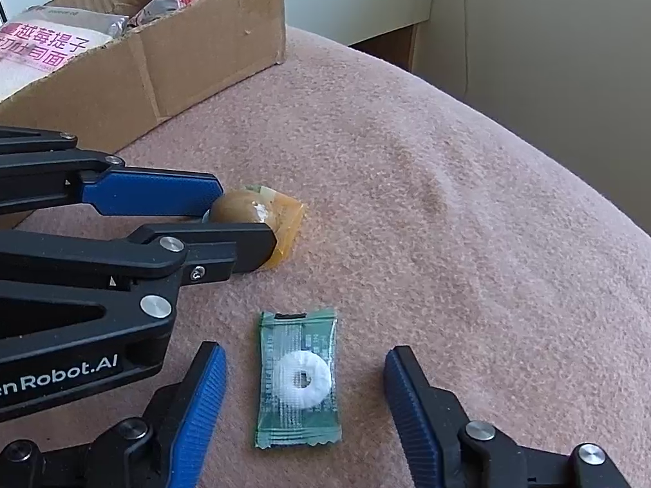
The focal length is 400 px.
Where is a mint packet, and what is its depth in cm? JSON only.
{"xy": [292, 411], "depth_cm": 11.0}
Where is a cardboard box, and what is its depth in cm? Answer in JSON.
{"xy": [121, 89], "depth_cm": 16.4}
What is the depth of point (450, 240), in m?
0.149
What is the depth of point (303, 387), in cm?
11.4
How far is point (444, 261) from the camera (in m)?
0.143
